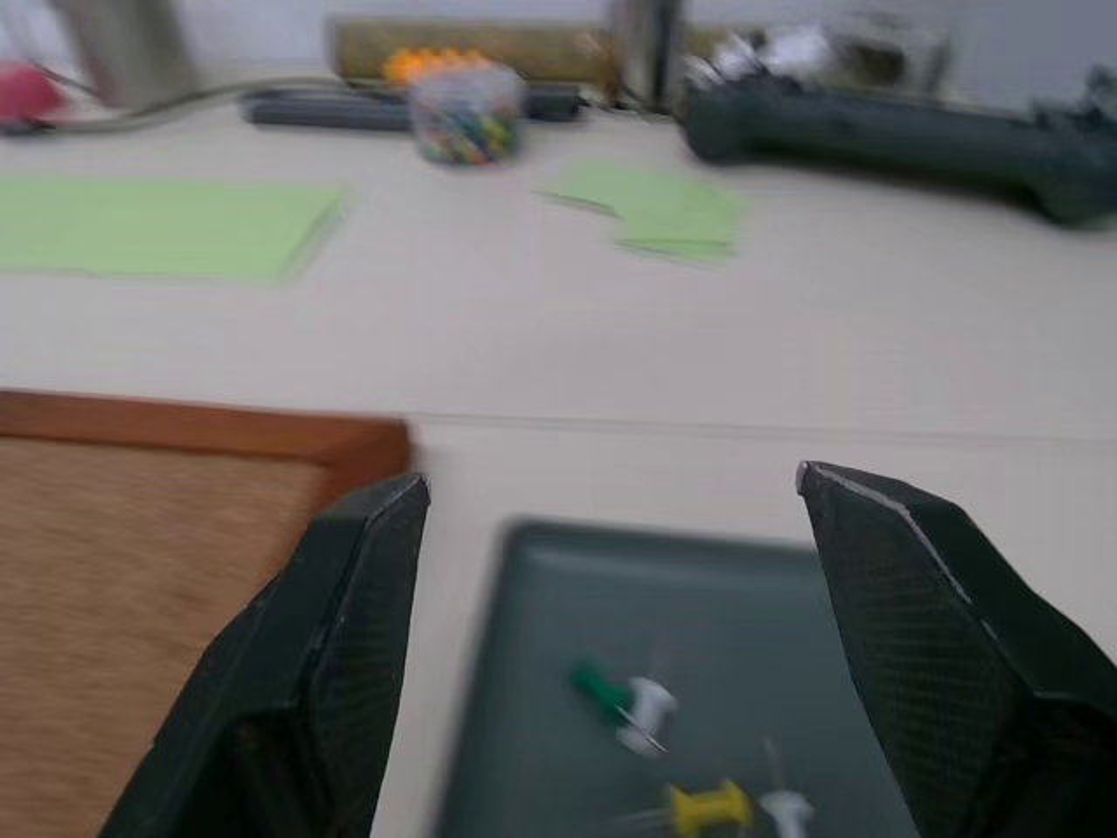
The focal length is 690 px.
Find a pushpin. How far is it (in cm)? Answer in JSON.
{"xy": [653, 702], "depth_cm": 15.2}
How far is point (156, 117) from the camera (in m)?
0.47
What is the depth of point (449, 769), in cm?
14.0
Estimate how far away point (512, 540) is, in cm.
17.9
